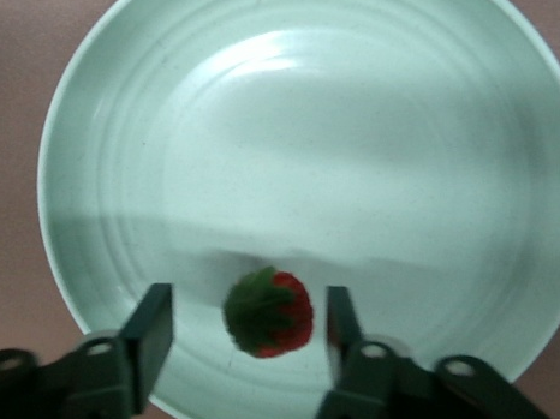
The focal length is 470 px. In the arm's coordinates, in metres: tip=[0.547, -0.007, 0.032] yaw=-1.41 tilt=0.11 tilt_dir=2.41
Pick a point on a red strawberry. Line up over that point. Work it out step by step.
Red strawberry: pixel (267, 307)
Spot straight below the gripper: (252, 312)
Error right in the picture ≈ 0.005 m
Error up in the picture ≈ 0.001 m
Picture right, in the arm's axes = (cos(yaw), sin(yaw)) = (cos(-1.41), sin(-1.41)) = (0.160, -0.987)
Picture up, in the arm's axes = (-sin(yaw), cos(yaw)) = (0.987, 0.160)
Move = error right * picture right + error up * picture up = 0.005 * (0.160, -0.987) + 0.001 * (0.987, 0.160) = (0.002, -0.005) m
New position = tip + move = (0.547, -0.007) + (0.002, -0.005) = (0.549, -0.012) m
Distance to move = sqrt(0.002^2 + (-0.005)^2) = 0.005 m
Lined up to begin with (within 0.02 m)? 0.005 < 0.02, so yes
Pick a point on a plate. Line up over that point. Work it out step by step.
Plate: pixel (317, 102)
Spot straight below the gripper: (252, 312)
Error right in the picture ≈ 0.025 m
Error up in the picture ≈ 0.077 m
Picture right, in the arm's axes = (cos(yaw), sin(yaw)) = (cos(-1.41), sin(-1.41)) = (0.160, -0.987)
Picture up, in the arm's axes = (-sin(yaw), cos(yaw)) = (0.987, 0.160)
Move = error right * picture right + error up * picture up = 0.025 * (0.160, -0.987) + 0.077 * (0.987, 0.160) = (0.080, -0.012) m
New position = tip + move = (0.547, -0.007) + (0.080, -0.012) = (0.627, -0.019) m
Distance to move = sqrt(0.080^2 + (-0.012)^2) = 0.081 m
Lined up to begin with (within 0.02 m)? 0.081 >= 0.02, so no
